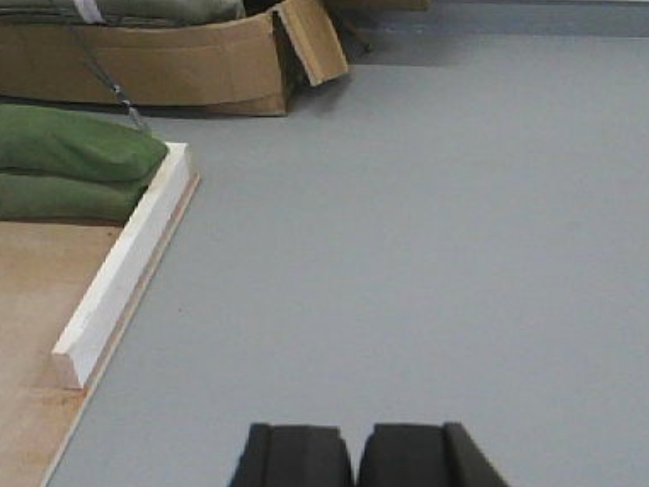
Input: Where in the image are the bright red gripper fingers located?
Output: The gripper fingers are black, at the bottom.
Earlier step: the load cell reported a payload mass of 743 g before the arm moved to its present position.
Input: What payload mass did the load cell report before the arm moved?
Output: The load cell reported a payload mass of 743 g.
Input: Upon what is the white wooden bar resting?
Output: The white wooden bar is resting on a light brown wooden board.
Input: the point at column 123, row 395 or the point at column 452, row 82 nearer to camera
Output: point at column 123, row 395
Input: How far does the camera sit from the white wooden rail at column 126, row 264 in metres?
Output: 1.53
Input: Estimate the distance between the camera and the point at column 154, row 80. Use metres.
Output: 2.08
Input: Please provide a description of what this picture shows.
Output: The picture shows a grey floor with dark gripper fingers at the bottom edge, a wooden board bearing a white bar and green fabric bundles at the left, and an open cardboard box behind them.
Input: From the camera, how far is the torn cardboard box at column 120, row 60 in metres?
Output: 2.05
